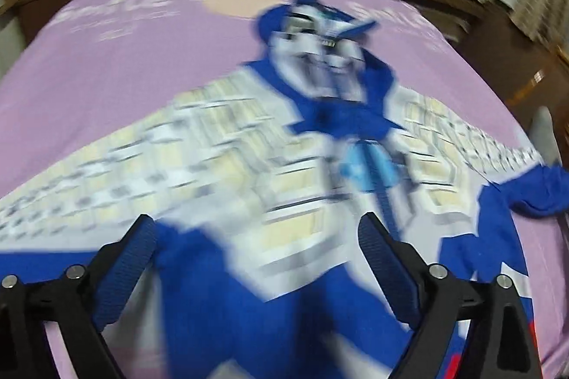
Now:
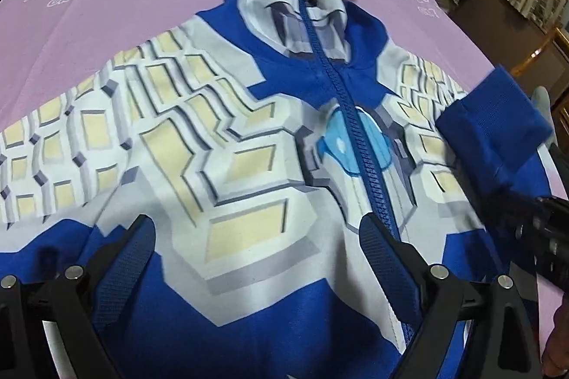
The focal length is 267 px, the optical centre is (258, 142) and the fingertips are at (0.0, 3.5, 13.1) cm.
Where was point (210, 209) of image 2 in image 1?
[262, 215]
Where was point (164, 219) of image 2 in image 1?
[226, 222]
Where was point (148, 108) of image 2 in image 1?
[212, 139]
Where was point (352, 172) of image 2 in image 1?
[365, 190]
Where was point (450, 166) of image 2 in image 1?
[447, 184]
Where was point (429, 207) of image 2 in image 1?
[426, 216]
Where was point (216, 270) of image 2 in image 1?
[267, 258]
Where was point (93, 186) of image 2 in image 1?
[171, 197]
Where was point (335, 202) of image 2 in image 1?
[354, 210]
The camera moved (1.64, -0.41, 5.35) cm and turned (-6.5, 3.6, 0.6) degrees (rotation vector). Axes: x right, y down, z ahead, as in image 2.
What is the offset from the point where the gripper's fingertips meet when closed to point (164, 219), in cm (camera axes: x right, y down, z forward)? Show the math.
Same point in image 1: (226, 222)
Lens distortion: too large to triangulate
Estimated depth ≈ 12.0 cm
Right of the camera ≈ -4.6 cm
Down from the camera ≈ 3.7 cm
Offset = (right, down, depth) - fingertips = (-4.6, 3.7, 12.0) - (0.0, 3.5, 13.1) = (-4.6, 0.2, -1.1) cm
Between the fingers? maybe
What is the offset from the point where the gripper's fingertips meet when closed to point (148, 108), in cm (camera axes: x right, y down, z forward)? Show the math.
Same point in image 1: (212, 139)
Lens distortion: too large to triangulate
Estimated depth ≈ 14.9 cm
Right of the camera ≈ -6.6 cm
Down from the camera ≈ -2.1 cm
Offset = (right, down, depth) - fingertips = (-6.6, -2.1, 14.9) - (0.0, 3.5, 13.1) = (-6.6, -5.6, 1.8) cm
Between the fingers? no
